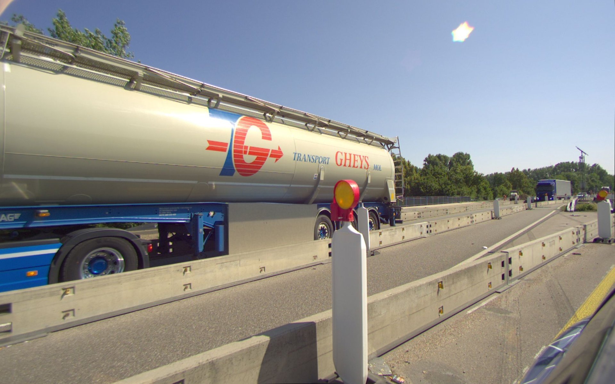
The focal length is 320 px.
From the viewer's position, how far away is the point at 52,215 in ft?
16.1

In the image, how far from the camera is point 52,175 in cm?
462

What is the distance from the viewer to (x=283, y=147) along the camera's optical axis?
7866 mm

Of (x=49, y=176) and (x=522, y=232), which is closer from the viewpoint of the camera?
(x=49, y=176)

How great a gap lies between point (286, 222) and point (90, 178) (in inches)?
165

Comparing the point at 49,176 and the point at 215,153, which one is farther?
the point at 215,153

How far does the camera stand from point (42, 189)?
4694 millimetres

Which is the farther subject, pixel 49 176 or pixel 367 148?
pixel 367 148

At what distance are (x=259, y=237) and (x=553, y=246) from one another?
253 inches

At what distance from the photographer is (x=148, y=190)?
229 inches

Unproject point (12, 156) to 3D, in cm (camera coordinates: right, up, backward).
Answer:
(-406, 43, -443)

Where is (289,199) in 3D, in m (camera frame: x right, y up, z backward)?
(-0.40, -0.30, -8.85)

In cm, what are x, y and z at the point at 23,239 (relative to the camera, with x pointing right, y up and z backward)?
(-480, -85, -545)

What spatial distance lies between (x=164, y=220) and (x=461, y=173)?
84.6 m

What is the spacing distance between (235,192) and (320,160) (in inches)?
107

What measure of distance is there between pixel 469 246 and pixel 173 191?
305 inches

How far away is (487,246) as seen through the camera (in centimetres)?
877

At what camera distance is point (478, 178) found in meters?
75.5

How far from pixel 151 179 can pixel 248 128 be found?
2.93 metres

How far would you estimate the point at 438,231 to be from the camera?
12676 millimetres

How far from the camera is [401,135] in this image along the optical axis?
12956 mm

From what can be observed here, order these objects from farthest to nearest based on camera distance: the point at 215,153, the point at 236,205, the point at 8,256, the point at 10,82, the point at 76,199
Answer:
the point at 236,205 → the point at 215,153 → the point at 76,199 → the point at 10,82 → the point at 8,256

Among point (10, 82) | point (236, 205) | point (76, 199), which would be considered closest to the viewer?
point (10, 82)
